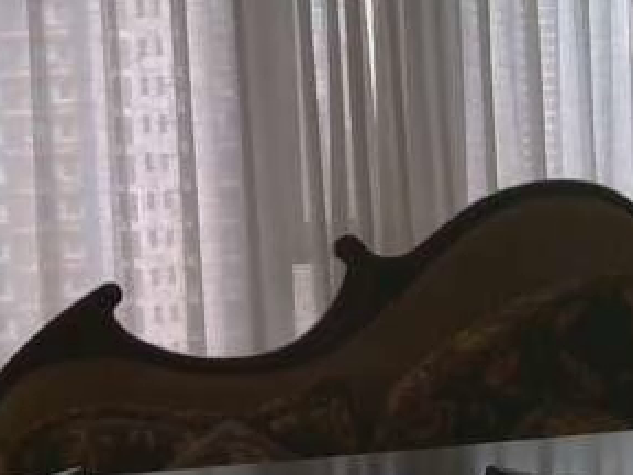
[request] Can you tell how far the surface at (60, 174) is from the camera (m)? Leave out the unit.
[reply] 2.420
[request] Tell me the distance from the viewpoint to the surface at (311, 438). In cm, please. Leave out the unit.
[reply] 172.0
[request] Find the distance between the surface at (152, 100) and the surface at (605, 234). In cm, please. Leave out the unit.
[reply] 127.1
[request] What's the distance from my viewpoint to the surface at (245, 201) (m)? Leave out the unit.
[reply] 2.543
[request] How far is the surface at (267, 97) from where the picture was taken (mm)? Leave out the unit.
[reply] 2564
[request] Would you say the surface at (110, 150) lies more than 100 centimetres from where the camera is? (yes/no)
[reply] yes
